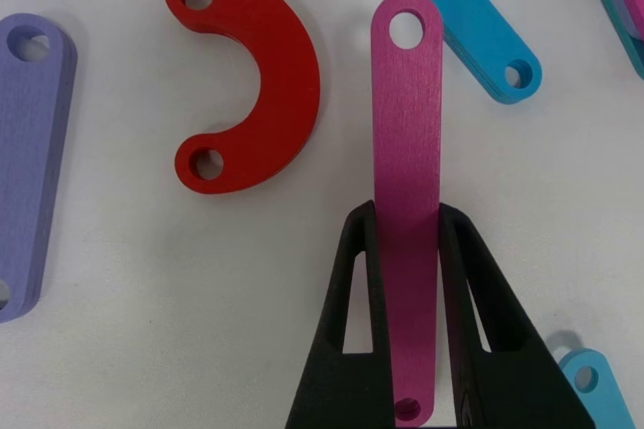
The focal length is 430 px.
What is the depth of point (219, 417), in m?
0.137
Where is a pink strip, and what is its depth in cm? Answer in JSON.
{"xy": [406, 153], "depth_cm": 11.2}
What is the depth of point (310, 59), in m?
0.133
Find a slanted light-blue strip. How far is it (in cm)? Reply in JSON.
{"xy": [490, 50], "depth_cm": 14.4}
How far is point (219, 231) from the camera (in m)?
0.136
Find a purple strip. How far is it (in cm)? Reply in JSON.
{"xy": [14, 166], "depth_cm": 11.9}
